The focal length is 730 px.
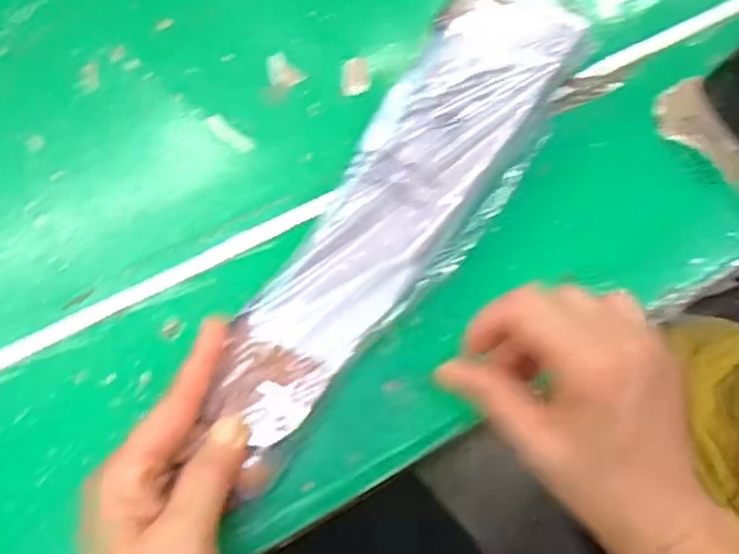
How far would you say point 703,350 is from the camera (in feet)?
2.566

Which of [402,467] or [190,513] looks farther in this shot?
[402,467]

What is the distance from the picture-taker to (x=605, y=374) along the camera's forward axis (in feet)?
1.034

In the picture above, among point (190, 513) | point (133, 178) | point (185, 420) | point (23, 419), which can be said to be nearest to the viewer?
point (190, 513)

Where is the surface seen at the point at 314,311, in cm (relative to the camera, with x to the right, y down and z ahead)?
(-2.8, 1.7, 37.2)

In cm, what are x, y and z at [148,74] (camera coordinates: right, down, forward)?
(-14.1, -13.0, 46.5)

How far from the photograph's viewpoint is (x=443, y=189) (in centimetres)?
39.2

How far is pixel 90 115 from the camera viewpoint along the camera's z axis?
17.92 inches

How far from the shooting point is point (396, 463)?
403 mm

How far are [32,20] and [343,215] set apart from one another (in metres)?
0.266

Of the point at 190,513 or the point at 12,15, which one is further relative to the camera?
the point at 12,15

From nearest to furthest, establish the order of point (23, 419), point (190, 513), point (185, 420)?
point (190, 513)
point (185, 420)
point (23, 419)

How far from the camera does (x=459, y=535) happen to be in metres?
0.537

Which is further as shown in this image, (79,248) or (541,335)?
(79,248)

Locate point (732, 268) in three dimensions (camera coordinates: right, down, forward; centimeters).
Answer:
(21.2, -0.5, 42.7)

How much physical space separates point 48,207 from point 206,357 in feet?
0.517

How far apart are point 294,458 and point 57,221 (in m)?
0.197

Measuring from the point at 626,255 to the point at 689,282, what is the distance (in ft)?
0.124

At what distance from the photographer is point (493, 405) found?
0.351 meters

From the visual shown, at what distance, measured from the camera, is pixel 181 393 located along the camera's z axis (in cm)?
34.6

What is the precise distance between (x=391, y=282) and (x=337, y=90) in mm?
154

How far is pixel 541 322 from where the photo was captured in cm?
32.7
